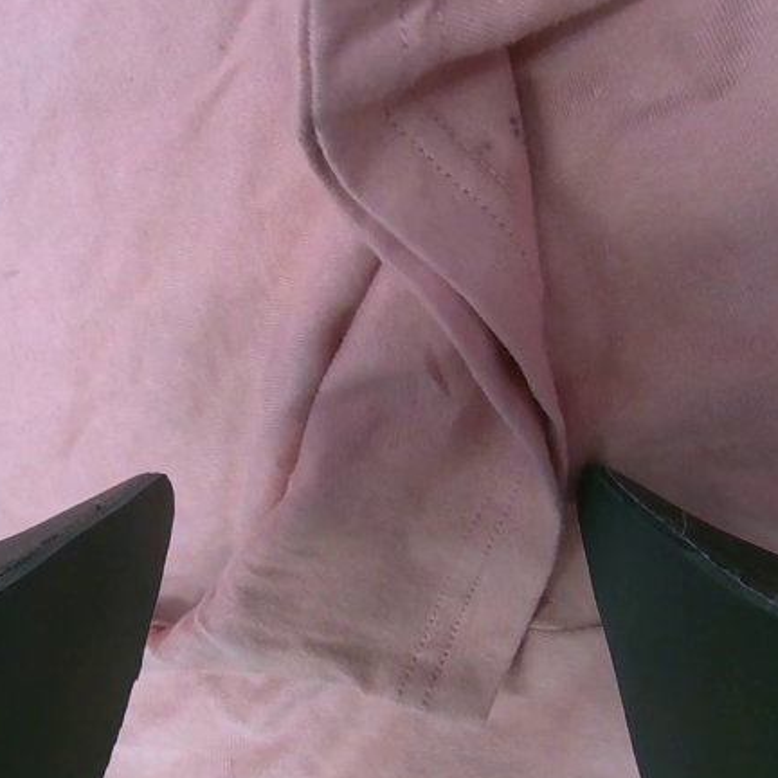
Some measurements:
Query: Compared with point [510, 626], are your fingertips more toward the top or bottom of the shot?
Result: top
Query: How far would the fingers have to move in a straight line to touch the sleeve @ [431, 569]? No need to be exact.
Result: 3 cm
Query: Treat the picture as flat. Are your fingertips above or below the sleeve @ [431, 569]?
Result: above
